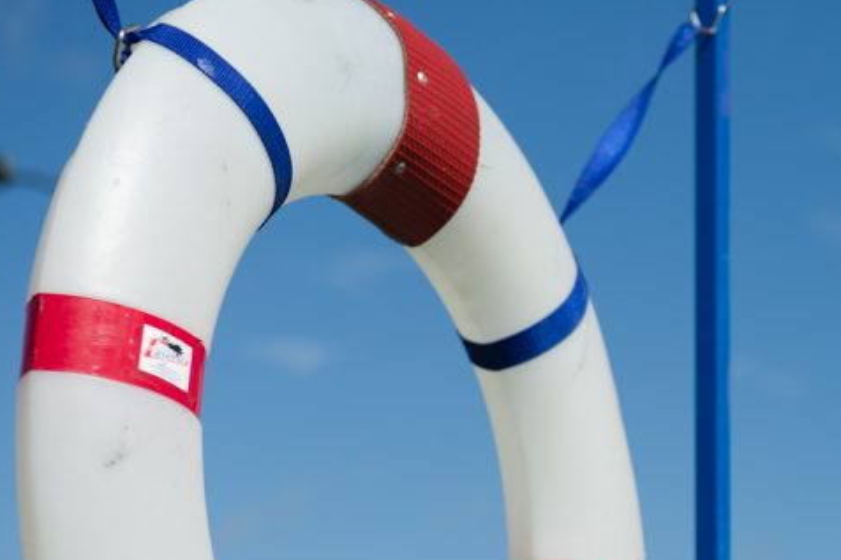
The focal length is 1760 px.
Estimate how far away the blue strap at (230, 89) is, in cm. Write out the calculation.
Opposite edges: (148, 25), (287, 201)
True size ≈ 29.0 cm
Apparent size = √((287 − 148)² + (201 − 25)²) = 224 px
Depth = focal length × true size / apparent size = 1760 × 29.0 / 224 = 227.9 cm
